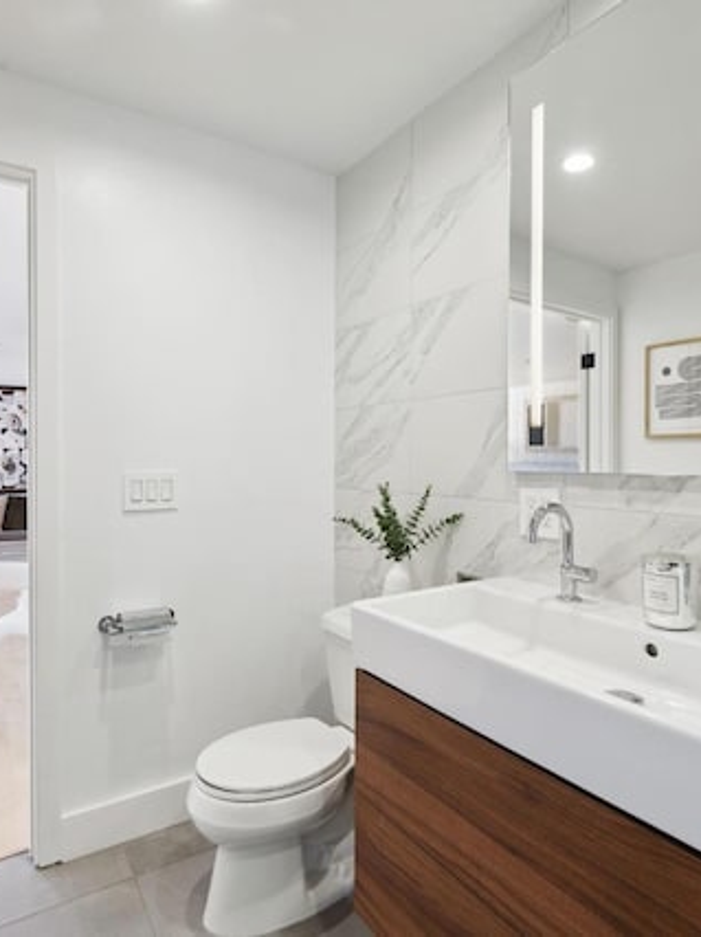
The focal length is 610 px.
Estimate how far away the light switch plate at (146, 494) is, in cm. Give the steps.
Edges: (122, 491), (177, 491)
True span ≈ 18.4 cm
Span in pixels = 177 - 122 = 55 px
Distance from the camera = focal length × true span / span in pixels = 610 × 18.4 / 55 = 204.1 cm
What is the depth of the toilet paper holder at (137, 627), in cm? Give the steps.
Edges: (97, 630), (177, 621)
True span ≈ 26.0 cm
Span in pixels = √((177 - 97)² + (630 - 621)²) = 81 px
Distance from the camera = focal length × true span / span in pixels = 610 × 26.0 / 81 = 195.8 cm
